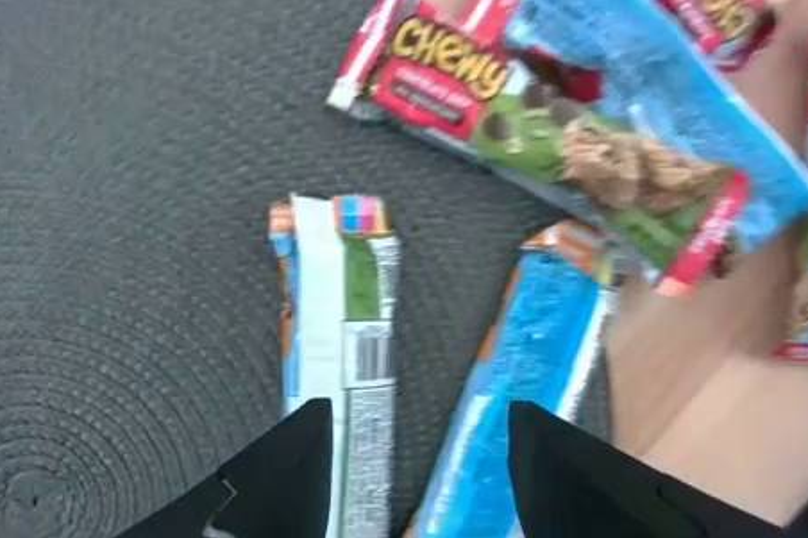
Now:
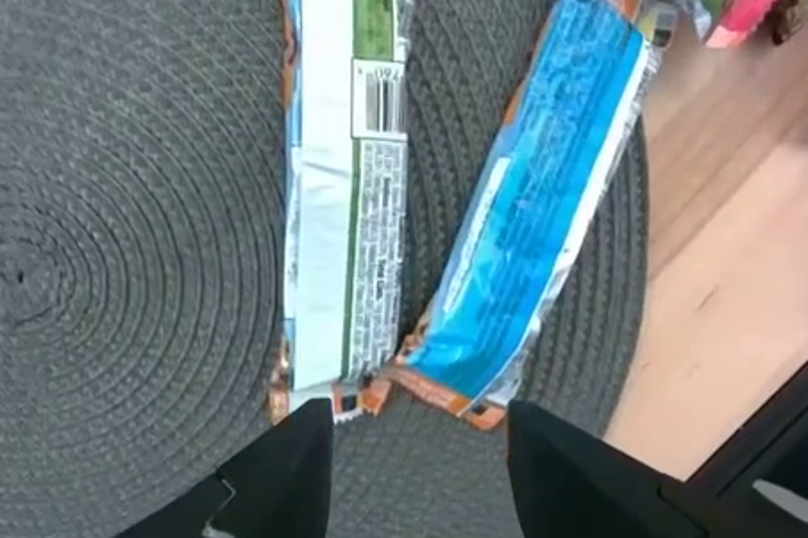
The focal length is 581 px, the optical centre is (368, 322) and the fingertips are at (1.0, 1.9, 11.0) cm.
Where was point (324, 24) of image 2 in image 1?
[319, 291]
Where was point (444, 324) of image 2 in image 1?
out of view
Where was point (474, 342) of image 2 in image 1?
out of view
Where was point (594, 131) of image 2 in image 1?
[560, 369]
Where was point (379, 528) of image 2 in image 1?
out of view
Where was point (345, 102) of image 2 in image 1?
[337, 359]
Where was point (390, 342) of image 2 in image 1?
out of view
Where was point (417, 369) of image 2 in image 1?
out of view
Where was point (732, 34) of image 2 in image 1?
[677, 284]
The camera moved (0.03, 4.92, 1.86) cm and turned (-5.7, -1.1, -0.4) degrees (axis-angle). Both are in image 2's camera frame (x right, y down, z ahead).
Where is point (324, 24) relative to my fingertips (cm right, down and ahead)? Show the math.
Match in image 1: (319, 291)
Lens distortion: small
Without the rotation = (319, 291) rotated by (5.7, 1.1, 0.4) degrees = (330, 232)
Parallax in y = 232 − 24 = 208 px
Pixels from centre = 232 − 322 = -90 px
Depth = (focal length × move down − pixels from centre × move ahead) / parallax = (581 × 4.92 − (-90) × 1.86) / 208 = (2858.52 − (-167.4)) / 208 = 3025.92 / 208 = 14.5 cm
Right of the camera = (x − centre x) × depth / focal length = (324 − 368) × 14.5 / 581 = -1.1 cm
Down from the camera = (y − centre y) × depth / focal length = (24 − 322) × 14.5 / 581 = -7.4 cm
Offset = (right, down, depth) − fingertips = (-1.1, -7.4, 14.5) − (1.0, 1.9, 11.0) = (-2.1, -9.3, 3.5) cm
Is that point where the fingertips would close? no
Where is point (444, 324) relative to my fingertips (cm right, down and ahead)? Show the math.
Match in image 1: out of view, so can't triangulate
Depth by eye ≈ 16.1 cm
Right of the camera = (x − centre x) × depth / focal length = (444 − 368) × 16.1 / 581 = 2.1 cm
Down from the camera = (y − centre y) × depth / focal length = (324 − 322) × 16.1 / 581 = 0.1 cm
Offset = (right, down, depth) − fingertips = (2.1, 0.1, 16.1) − (1.0, 1.9, 11.0) = (1.1, -1.8, 5.1) cm
Is that point where the fingertips would close? no
